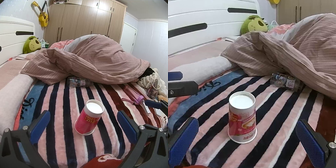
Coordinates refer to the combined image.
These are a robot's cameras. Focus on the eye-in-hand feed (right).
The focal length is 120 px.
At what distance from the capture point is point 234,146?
0.27 metres

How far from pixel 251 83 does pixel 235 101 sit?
11.63 inches

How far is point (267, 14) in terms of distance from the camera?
174.1 centimetres

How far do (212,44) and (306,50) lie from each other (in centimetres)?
67.8

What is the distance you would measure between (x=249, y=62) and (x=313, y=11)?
72.93 inches

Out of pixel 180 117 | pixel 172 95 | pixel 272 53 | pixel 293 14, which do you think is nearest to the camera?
pixel 172 95

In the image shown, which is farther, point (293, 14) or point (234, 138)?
point (293, 14)

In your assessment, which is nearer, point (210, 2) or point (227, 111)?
point (227, 111)

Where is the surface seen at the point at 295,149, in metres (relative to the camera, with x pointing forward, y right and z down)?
(0.251, 0.115, 0.168)

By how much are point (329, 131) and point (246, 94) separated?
286 mm

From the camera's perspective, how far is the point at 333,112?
34.6 centimetres

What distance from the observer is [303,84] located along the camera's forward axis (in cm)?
54.5

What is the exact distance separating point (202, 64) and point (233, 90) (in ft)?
0.64

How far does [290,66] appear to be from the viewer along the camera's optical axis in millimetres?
453

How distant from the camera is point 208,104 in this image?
0.40m

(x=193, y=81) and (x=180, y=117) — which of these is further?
(x=180, y=117)

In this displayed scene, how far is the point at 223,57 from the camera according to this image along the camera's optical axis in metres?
0.62

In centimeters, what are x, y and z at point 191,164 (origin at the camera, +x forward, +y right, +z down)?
(22.9, -16.4, 22.2)

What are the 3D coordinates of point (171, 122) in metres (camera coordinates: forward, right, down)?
(0.326, -0.289, 0.140)

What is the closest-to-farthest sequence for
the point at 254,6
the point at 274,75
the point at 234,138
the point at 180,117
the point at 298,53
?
1. the point at 234,138
2. the point at 180,117
3. the point at 298,53
4. the point at 274,75
5. the point at 254,6

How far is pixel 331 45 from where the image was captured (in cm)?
39.9

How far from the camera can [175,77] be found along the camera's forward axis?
20.7 cm

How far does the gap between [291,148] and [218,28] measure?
3.484ft
